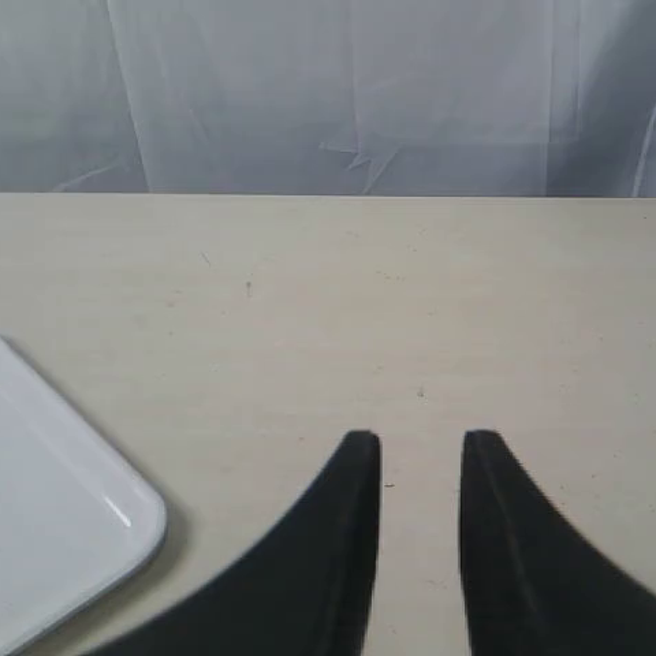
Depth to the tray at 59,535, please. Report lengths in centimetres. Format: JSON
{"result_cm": 31.6}
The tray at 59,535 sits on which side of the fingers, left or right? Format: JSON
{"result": "left"}
